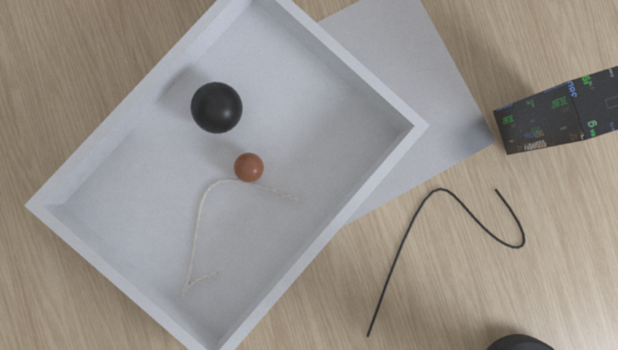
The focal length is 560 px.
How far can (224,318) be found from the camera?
0.74m

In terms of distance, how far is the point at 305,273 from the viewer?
2.473ft

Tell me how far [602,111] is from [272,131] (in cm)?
39.7

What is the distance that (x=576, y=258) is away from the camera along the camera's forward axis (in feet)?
2.57

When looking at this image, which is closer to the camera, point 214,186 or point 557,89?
point 557,89

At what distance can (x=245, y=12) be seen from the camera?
76.0cm

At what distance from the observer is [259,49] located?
75.9cm

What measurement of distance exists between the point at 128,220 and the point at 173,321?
0.16 m

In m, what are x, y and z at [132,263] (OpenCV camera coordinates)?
(-0.233, 0.117, 0.733)

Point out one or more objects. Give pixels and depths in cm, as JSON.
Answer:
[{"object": "ball", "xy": [216, 107], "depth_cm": 68.5}, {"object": "box", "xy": [561, 114], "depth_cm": 61.9}]

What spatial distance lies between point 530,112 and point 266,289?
0.40 meters

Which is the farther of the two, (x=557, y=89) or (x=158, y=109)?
(x=158, y=109)

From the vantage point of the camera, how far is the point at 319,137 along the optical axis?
0.76 meters

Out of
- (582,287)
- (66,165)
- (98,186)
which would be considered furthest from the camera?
(582,287)

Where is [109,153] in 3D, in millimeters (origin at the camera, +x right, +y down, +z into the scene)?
(-263, -28, 735)

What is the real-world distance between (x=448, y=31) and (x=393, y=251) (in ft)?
1.05

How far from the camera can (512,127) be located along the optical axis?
2.432 ft

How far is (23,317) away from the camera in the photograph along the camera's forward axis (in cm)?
72.3
